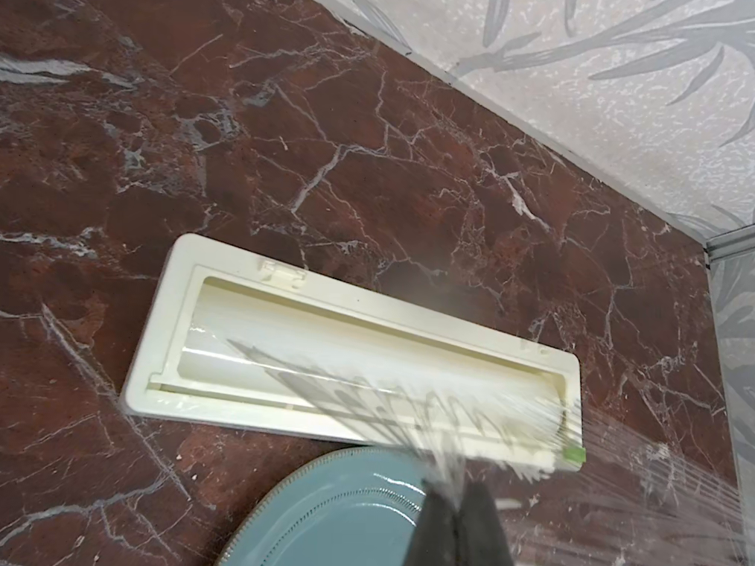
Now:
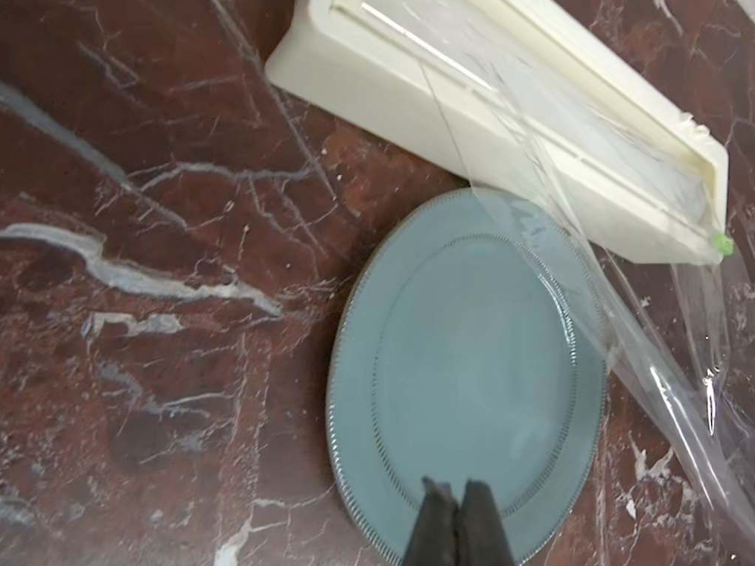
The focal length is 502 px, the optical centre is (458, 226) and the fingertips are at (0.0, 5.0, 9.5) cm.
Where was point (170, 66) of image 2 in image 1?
[27, 426]
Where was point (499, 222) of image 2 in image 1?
[359, 479]
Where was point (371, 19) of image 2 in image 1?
[186, 386]
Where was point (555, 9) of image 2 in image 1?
[380, 295]
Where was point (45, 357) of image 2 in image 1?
out of view
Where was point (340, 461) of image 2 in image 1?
out of view
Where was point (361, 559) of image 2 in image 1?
out of view
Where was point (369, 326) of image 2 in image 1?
out of view
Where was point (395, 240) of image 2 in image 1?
[246, 530]
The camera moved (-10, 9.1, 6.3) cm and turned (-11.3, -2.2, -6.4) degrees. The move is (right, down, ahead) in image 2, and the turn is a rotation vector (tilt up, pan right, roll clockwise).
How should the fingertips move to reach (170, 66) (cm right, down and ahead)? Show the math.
Match in image 1: (27, 426)
Lens distortion: small, but non-square pixels can throw off triangulation
Estimated depth ≈ 23.6 cm
Right of the camera ≈ -13.6 cm
Down from the camera ≈ -7.0 cm
From the fingertips = (right, down, depth) - fingertips = (-13.6, -7.0, 23.6) - (0.0, 5.0, 9.5) = (-13.6, -12.0, 14.1) cm
Between the fingers? no
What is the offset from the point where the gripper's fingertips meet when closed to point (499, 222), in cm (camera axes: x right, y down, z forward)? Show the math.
Match in image 1: (359, 479)
Lens distortion: small
Corrected for the turn = (359, 479) rotated by (11.3, 2.2, 6.4) degrees = (365, 353)
Parallax in x = 365 - 499 = -134 px
Pixels from centre = 365 - 458 = -93 px
Depth = (focal length × move right - pixels from centre × move ahead) / parallax = (502 × (-10) - (-93) × 6.3) / (-134) = (-5020 - (-585.9)) / (-134) = -4434.1 / (-134) = 33.1 cm
Right of the camera = (x - centre x) × depth / focal length = (499 - 458) × 33.1 / 502 = 2.7 cm
Down from the camera = (y - centre y) × depth / focal length = (222 - 226) × 33.1 / 502 = -0.3 cm
From the fingertips = (right, down, depth) - fingertips = (2.7, -0.3, 33.1) - (0.0, 5.0, 9.5) = (2.7, -5.3, 23.6) cm
Between the fingers? no
